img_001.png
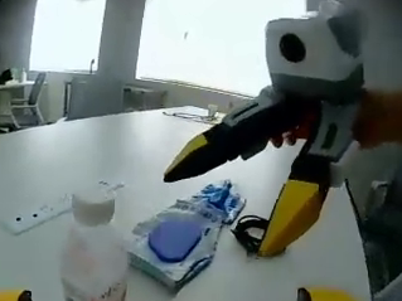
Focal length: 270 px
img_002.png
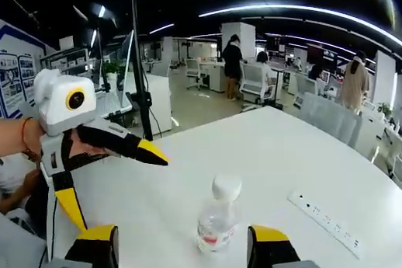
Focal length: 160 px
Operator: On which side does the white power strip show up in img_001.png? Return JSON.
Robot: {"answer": "left"}
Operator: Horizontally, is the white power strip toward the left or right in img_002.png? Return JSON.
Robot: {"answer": "right"}
